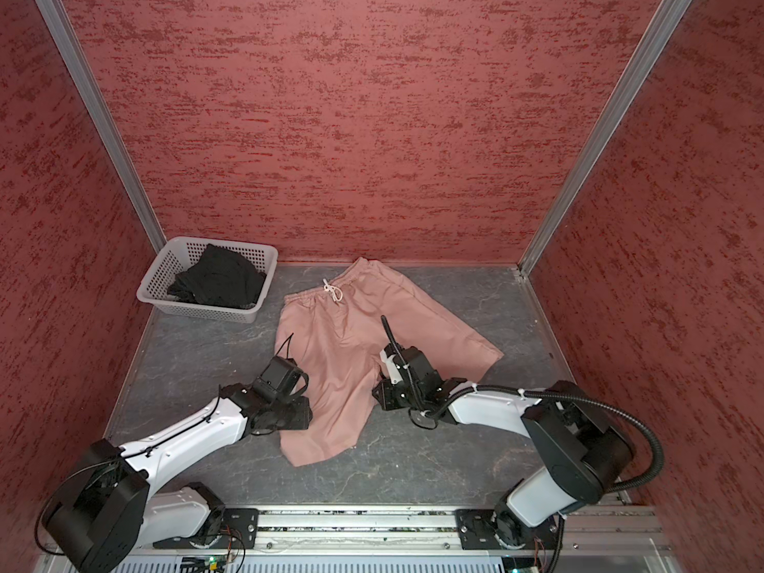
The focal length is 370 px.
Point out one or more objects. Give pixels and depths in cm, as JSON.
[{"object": "white plastic basket", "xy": [156, 285], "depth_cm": 108.1}, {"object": "black shorts", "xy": [209, 280], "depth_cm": 108.0}]
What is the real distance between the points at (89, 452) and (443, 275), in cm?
104.5
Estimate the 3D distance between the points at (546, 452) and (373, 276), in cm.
76.9
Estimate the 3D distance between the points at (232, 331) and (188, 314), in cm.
13.8
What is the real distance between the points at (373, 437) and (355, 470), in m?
0.08
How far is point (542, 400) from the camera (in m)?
0.51
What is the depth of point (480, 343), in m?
1.03
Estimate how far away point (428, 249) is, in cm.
122.0
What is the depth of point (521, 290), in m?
1.20
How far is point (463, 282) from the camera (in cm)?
119.8
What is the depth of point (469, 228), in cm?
115.6
